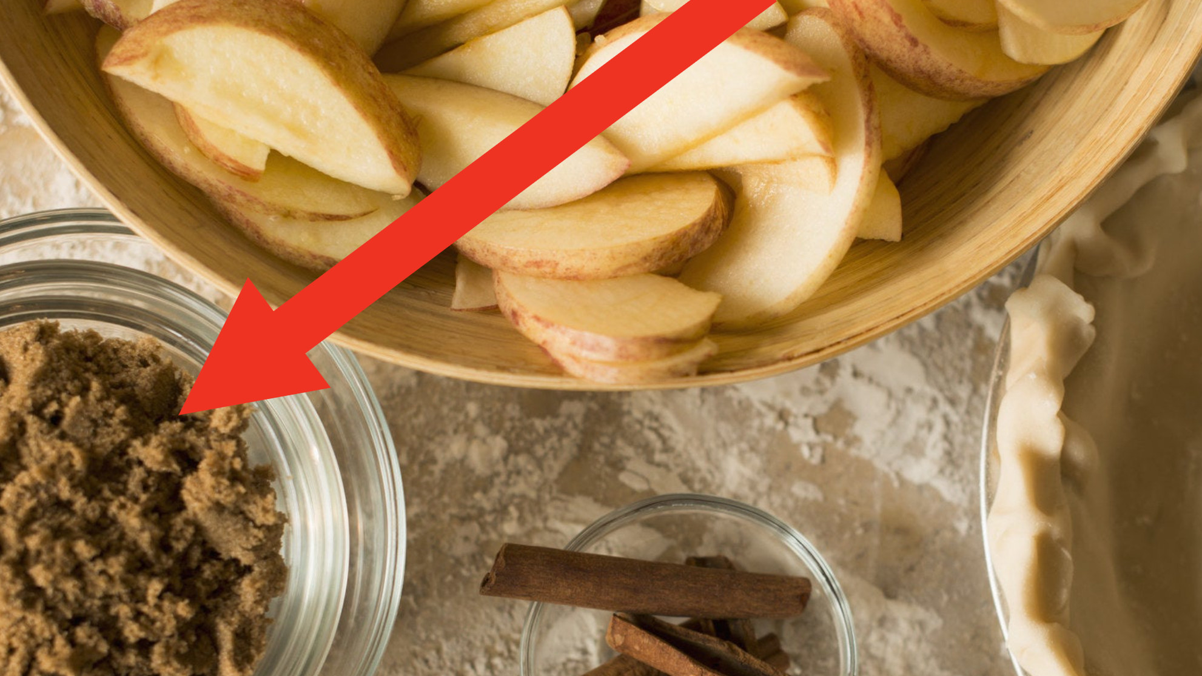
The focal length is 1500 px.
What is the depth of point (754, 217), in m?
0.320
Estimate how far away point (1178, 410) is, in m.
0.368
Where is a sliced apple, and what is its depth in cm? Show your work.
Pixel: (794, 202)
Opposite edges: (743, 322), (859, 50)
Size in the image = sqrt((859 - 743)**2 + (322 - 50)**2) = 296 px
Actual size ~ 6.2 cm
Distance = focal length * actual size / size in the image = 1500 * 6.2 / 296 = 31.4 cm
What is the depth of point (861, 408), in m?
0.398
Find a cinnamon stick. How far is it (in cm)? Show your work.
Pixel: (641, 585)
Opposite edges: (488, 571), (808, 596)
Size in the image = sqrt((808 - 488)**2 + (596 - 571)**2) = 321 px
Actual size ~ 8.0 cm
Distance = focal length * actual size / size in the image = 1500 * 8.0 / 321 = 37.4 cm
